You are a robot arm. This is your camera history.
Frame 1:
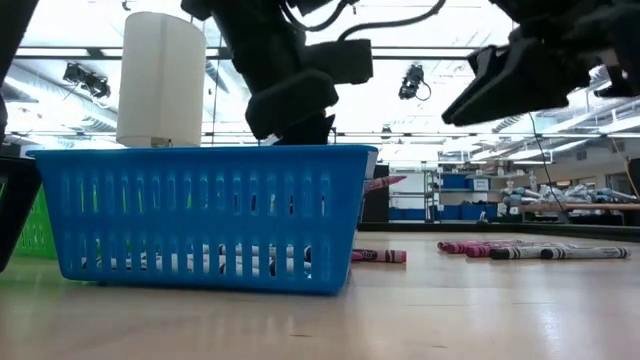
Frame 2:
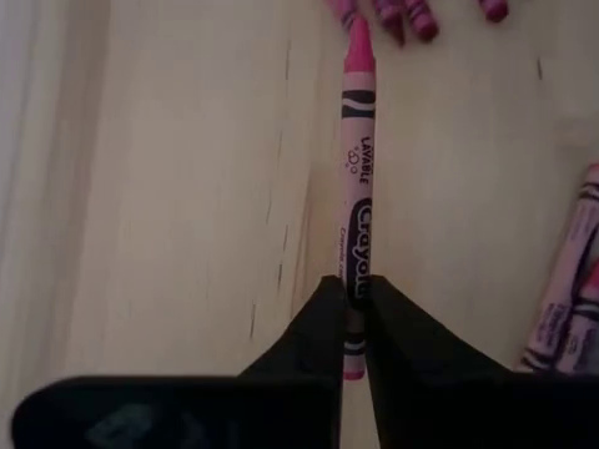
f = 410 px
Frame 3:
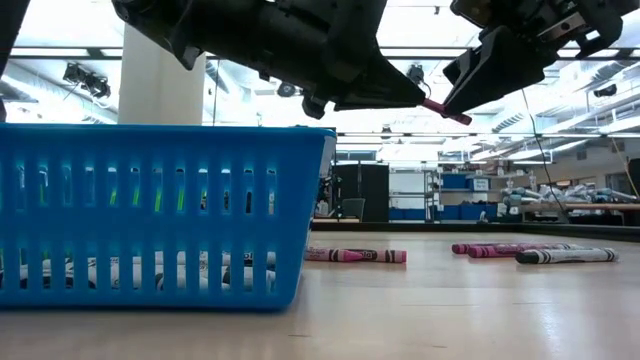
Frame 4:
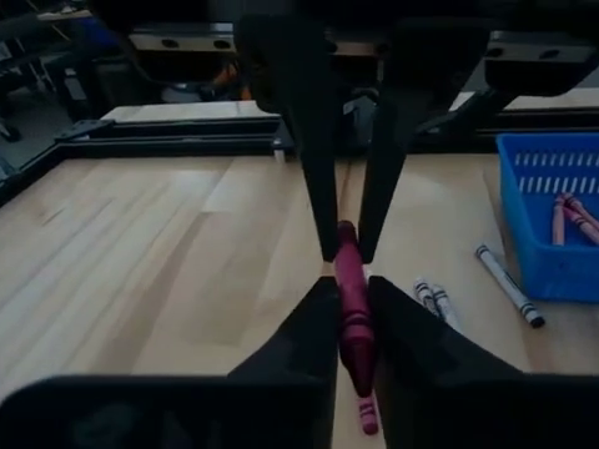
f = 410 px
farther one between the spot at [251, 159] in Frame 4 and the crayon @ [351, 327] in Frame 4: the spot at [251, 159] in Frame 4
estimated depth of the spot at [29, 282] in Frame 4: 353 millimeters
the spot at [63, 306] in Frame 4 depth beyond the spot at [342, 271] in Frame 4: 212 millimeters
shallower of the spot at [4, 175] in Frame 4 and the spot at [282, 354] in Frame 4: the spot at [282, 354] in Frame 4
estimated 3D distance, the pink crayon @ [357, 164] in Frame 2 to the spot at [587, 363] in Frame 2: 109 millimeters
